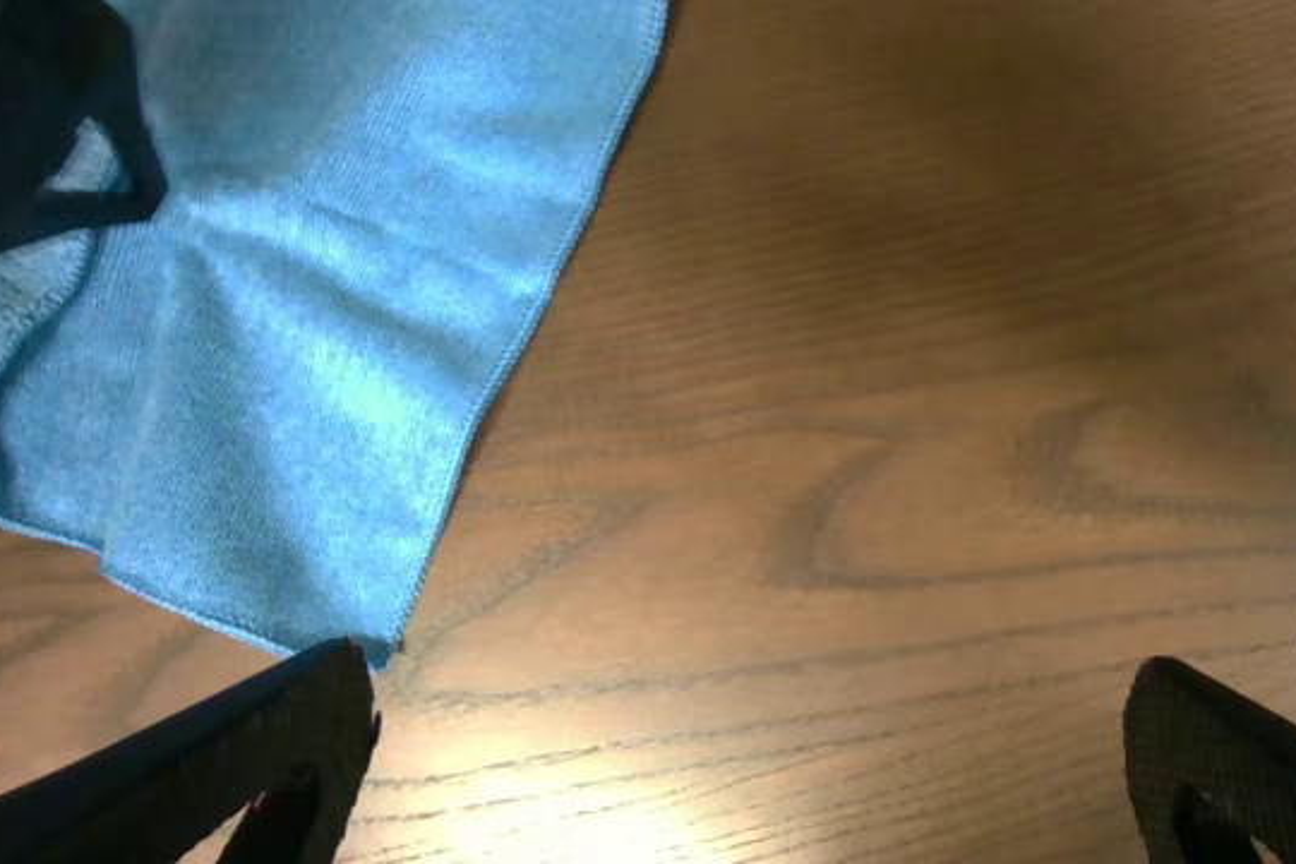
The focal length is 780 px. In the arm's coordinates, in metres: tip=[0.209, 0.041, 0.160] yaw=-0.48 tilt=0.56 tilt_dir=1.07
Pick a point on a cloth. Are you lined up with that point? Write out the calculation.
Cloth: pixel (253, 349)
Where the gripper would land: (740, 594)
Gap right in the picture: about -0.168 m
Gap up in the picture: about 0.083 m
Picture right, in the arm's axes = (cos(yaw), sin(yaw)) = (cos(-0.48), sin(-0.48)) = (0.887, -0.462)
Picture up, in the arm's axes = (-sin(yaw), cos(yaw)) = (0.462, 0.887)
Move = gap right * picture right + gap up * picture up = -0.168 * (0.887, -0.462) + 0.083 * (0.462, 0.887) = (-0.111, 0.151) m
New position = tip + move = (0.209, 0.041) + (-0.111, 0.151) = (0.098, 0.192) m
Length of the move = sqrt((-0.111)^2 + 0.151^2) = 0.187 m
Lined up (within 0.02 m)? 0.187 >= 0.02, so no
